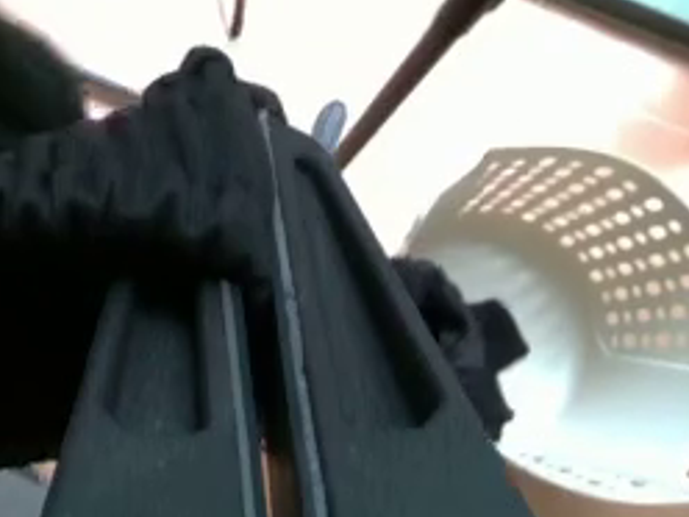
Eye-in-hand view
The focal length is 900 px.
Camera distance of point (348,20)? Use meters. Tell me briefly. About 1.38 meters.
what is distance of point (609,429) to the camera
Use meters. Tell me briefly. The depth is 1.23 meters.
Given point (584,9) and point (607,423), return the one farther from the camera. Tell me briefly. Farther: point (584,9)
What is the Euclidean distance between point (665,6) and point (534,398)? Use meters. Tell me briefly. Straight line: 0.60 meters.
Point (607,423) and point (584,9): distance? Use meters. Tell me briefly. It's about 0.63 meters.
